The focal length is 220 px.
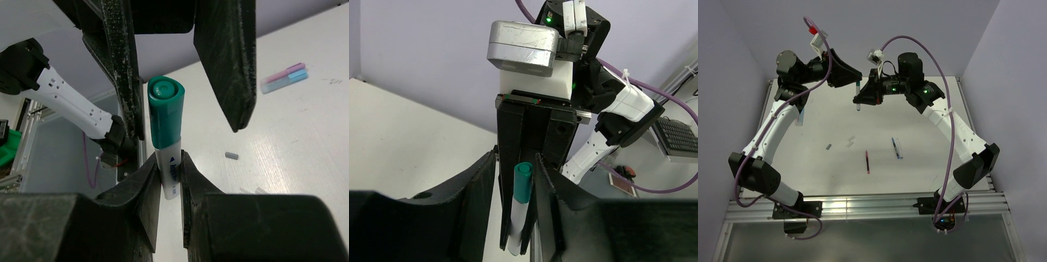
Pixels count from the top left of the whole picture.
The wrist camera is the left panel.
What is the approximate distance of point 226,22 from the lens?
68 millimetres

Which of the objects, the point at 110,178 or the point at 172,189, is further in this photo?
the point at 110,178

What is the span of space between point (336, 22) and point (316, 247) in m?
0.782

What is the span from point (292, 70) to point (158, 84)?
615mm

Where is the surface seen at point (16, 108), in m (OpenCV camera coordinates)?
(-1.225, -0.158, 1.594)

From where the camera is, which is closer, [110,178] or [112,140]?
[112,140]

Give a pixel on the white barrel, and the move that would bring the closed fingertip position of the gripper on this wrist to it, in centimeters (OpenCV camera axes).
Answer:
(170, 177), offset (0.1, 0.9, -2.5)

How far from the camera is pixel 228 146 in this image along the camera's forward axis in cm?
55.0

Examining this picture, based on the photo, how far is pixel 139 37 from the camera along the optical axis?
674 millimetres

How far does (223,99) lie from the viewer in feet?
0.247

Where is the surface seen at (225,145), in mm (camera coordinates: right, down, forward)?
(120, 40, 552)

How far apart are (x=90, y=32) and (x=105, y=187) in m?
0.588

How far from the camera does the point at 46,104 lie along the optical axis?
417 mm

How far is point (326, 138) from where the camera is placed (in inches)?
18.53

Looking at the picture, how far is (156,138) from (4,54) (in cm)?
36.8

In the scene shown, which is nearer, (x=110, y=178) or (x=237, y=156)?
(x=237, y=156)

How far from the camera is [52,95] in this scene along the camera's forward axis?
0.404 metres

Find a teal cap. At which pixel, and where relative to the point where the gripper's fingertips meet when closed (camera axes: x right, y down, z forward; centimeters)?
(165, 111), offset (0.1, -2.4, -7.6)

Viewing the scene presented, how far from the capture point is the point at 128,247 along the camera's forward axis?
0.064m
